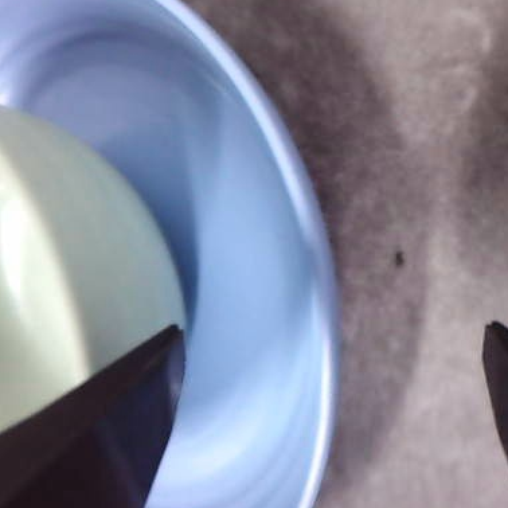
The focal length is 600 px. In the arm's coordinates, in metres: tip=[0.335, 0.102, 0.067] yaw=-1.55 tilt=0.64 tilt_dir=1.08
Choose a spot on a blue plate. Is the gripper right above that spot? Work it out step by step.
Blue plate: pixel (62, 35)
Where the gripper would land: (409, 309)
Error right in the image ≈ -0.115 m
Error up in the image ≈ 0.075 m
Image right, in the arm's axes = (cos(yaw), sin(yaw)) = (cos(-1.55), sin(-1.55)) = (0.021, -1.000)
Image up, in the arm's axes = (-sin(yaw), cos(yaw)) = (1.000, 0.021)
Move = error right × image right + error up × image up = -0.115 × (0.021, -1.000) + 0.075 × (1.000, 0.021) = (0.073, 0.117) m
Target = tip + move = (0.335, 0.102) + (0.073, 0.117) = (0.408, 0.219) m
Distance to move = √(0.073² + 0.117²) = 0.138 m
Lined up (within 0.02 m)? 0.138 ≥ 0.02, so no
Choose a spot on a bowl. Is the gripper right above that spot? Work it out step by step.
Bowl: pixel (0, 233)
Where the gripper would land: (409, 309)
Error right in the image ≈ -0.142 m
Error up in the image ≈ 0.010 m
Image right, in the arm's axes = (cos(yaw), sin(yaw)) = (cos(-1.55), sin(-1.55)) = (0.021, -1.000)
Image up, in the arm's axes = (-sin(yaw), cos(yaw)) = (1.000, 0.021)
Move = error right × image right + error up × image up = -0.142 × (0.021, -1.000) + 0.010 × (1.000, 0.021) = (0.007, 0.142) m
Target = tip + move = (0.335, 0.102) + (0.007, 0.142) = (0.342, 0.244) m
Distance to move = √(0.007² + 0.142²) = 0.142 m
Lined up (within 0.02 m)? 0.142 ≥ 0.02, so no
